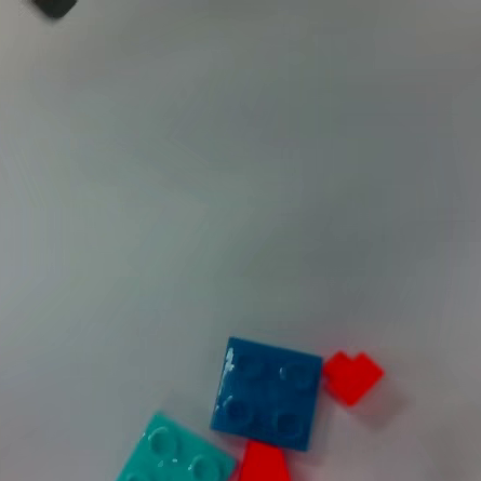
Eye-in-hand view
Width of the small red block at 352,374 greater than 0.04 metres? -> no
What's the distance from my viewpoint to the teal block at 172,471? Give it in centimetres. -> The distance between the lens and the teal block at 172,471 is 20.9 centimetres.
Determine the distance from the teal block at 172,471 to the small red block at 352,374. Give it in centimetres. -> Between the teal block at 172,471 and the small red block at 352,374, the distance is 6.5 centimetres.
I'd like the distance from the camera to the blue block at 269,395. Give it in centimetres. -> The depth of the blue block at 269,395 is 20.9 centimetres.
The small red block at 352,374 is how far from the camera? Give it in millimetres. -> The camera is separated from the small red block at 352,374 by 210 millimetres.
